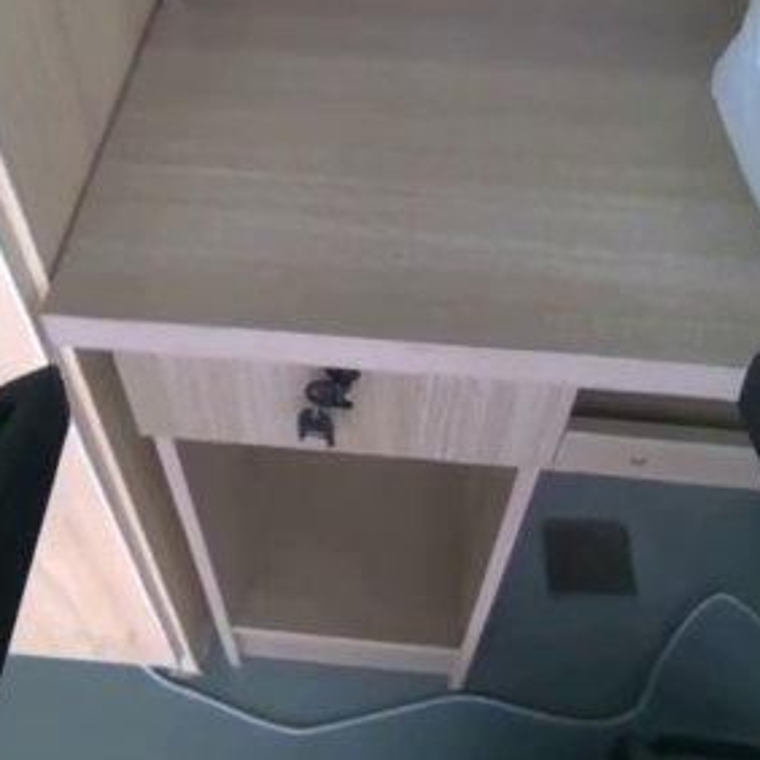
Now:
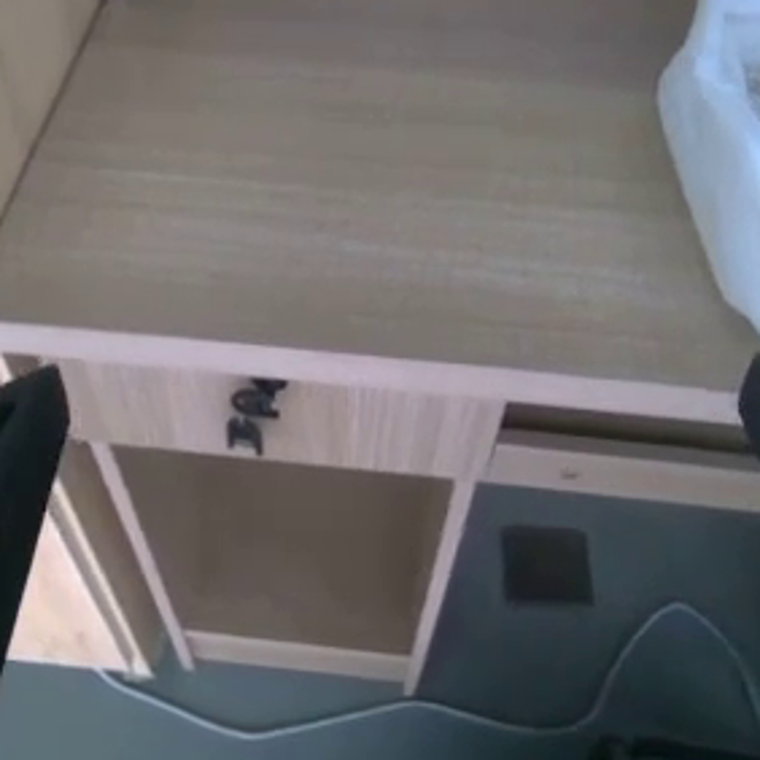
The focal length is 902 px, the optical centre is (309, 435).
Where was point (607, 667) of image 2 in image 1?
[652, 658]
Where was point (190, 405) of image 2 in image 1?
[260, 397]
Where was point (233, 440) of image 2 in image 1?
[304, 432]
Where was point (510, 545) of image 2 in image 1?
[551, 538]
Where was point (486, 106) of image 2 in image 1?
[544, 97]
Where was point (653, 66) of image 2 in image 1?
[708, 55]
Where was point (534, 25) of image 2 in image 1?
[587, 17]
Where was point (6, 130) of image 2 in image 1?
[78, 129]
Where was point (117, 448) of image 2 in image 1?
[180, 443]
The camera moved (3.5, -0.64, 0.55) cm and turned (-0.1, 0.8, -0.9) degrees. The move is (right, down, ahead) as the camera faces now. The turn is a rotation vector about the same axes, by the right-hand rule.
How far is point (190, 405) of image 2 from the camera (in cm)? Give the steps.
In image 1: (260, 397)
Lens distortion: small
With the camera's turn undone = (260, 397) rotated by (0.1, -0.8, 0.9) degrees = (248, 395)
Parallax in x = 248 - 190 = 58 px
Pixels from centre = 248 - 309 = -61 px
Depth = (focal length * move right - pixels from centre * move ahead) / parallax = (902 * 3.5 - (-61) * 0.55) / 58 = (3157 - (-33.55)) / 58 = 3190.55 / 58 = 55.0 cm
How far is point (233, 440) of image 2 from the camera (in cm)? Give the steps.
In image 1: (304, 432)
Lens distortion: small
With the camera's turn undone = (304, 432) rotated by (0.1, -0.8, 0.9) degrees = (291, 430)
Parallax in x = 291 - 233 = 58 px
Pixels from centre = 291 - 309 = -18 px
Depth = (focal length * move right - pixels from centre * move ahead) / parallax = (902 * 3.5 - (-18) * 0.55) / 58 = (3157 - (-9.9)) / 58 = 3166.9 / 58 = 54.6 cm
